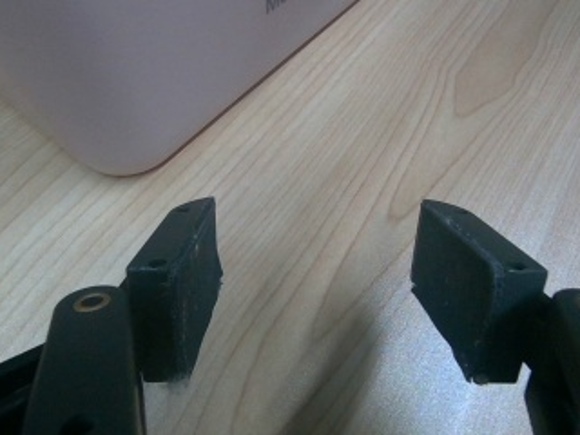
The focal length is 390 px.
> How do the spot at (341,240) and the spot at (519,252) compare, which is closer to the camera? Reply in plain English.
For the spot at (341,240) versus the spot at (519,252), closer to the camera is the spot at (519,252).
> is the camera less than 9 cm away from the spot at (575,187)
no
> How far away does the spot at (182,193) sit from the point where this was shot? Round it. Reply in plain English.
The distance between the lens and the spot at (182,193) is 14 cm.
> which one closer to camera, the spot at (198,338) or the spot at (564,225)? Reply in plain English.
Of the spot at (564,225) and the spot at (198,338), the one nearer the lens is the spot at (198,338).
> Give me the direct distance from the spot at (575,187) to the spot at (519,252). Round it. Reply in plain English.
Straight-line distance, the spot at (575,187) to the spot at (519,252): 10 cm.
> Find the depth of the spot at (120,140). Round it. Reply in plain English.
The camera sees the spot at (120,140) at a depth of 12 cm.
